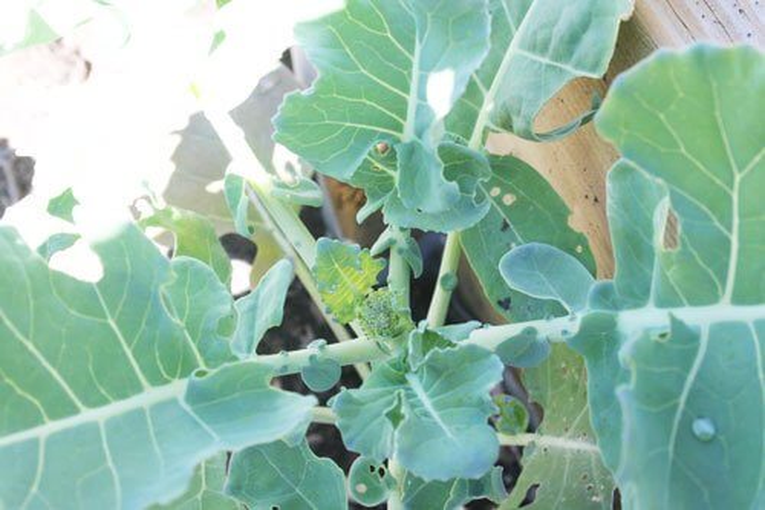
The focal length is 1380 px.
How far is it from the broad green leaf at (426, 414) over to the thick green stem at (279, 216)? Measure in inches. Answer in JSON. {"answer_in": 8.8}
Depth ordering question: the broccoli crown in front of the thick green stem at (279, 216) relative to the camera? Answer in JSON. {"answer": true}
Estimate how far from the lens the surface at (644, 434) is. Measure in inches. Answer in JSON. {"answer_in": 22.6}
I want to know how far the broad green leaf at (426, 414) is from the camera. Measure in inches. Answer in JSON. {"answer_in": 25.8}
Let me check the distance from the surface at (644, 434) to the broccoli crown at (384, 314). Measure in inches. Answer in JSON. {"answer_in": 7.5}
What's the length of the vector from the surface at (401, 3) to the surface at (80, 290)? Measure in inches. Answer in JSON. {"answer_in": 8.5}
